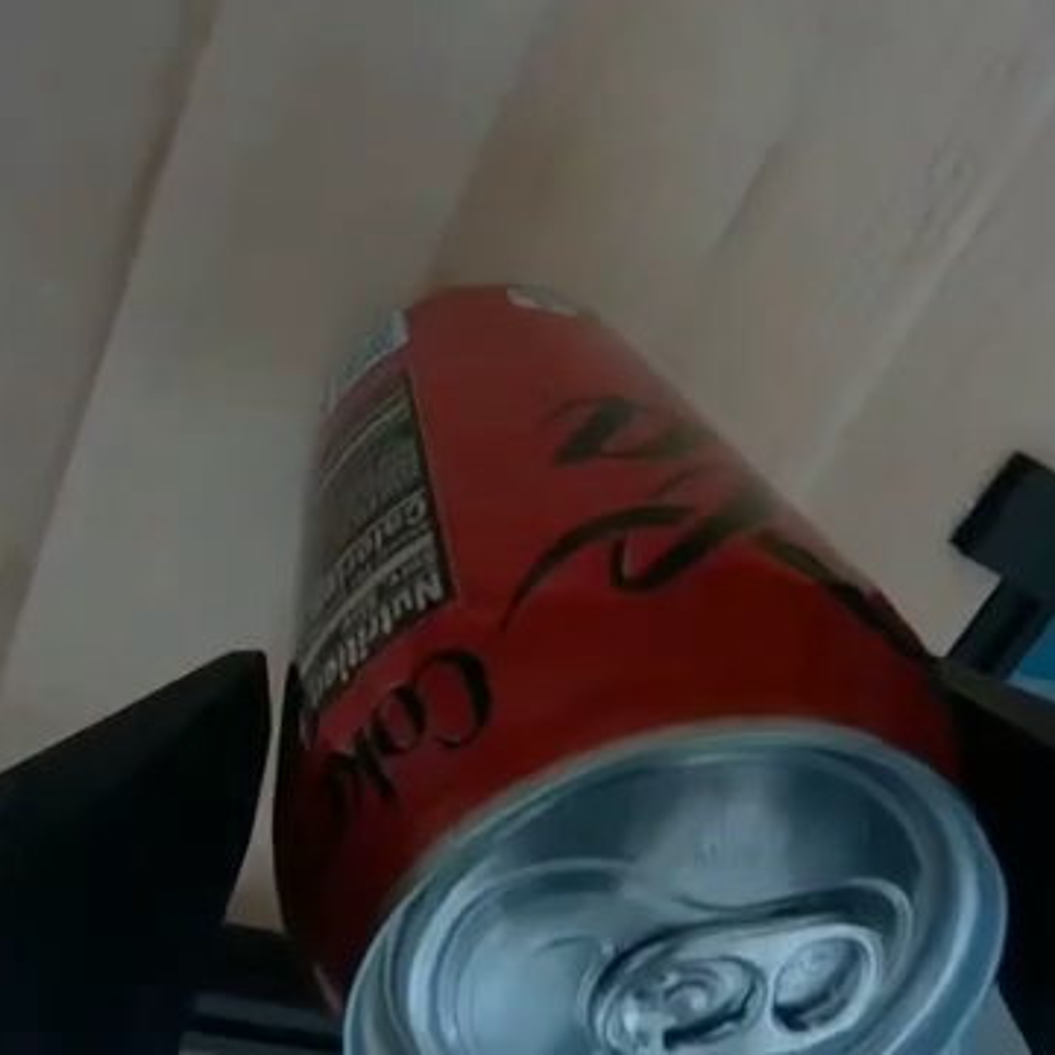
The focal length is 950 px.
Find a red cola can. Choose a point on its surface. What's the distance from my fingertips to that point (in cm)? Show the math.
Where the fingertips would meet: at (601, 703), depth ≈ 11.0 cm
Red cola can: at (593, 675), depth ≈ 7.2 cm
Ahead = object depth − fingertip depth = 7.2 − 11.0 = -3.8 cm
Right of the fingertips ≈ -0.4 cm
Down from the fingertips ≈ -0.9 cm
Total distance = √(ahead² + right² + down²) = √((-3.8)² + (-0.4)² + (-0.9)²) = 3.9 cm
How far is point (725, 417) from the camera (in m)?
0.194
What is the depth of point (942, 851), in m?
0.078
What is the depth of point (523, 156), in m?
0.165
